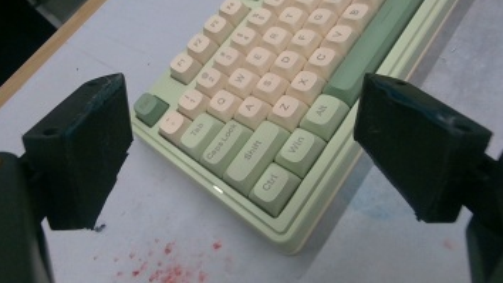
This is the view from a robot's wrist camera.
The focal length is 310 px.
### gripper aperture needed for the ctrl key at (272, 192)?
0.016 meters

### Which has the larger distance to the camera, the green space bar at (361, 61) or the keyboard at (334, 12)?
the keyboard

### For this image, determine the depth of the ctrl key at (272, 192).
0.148 meters

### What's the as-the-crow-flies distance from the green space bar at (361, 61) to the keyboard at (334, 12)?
0.047 meters

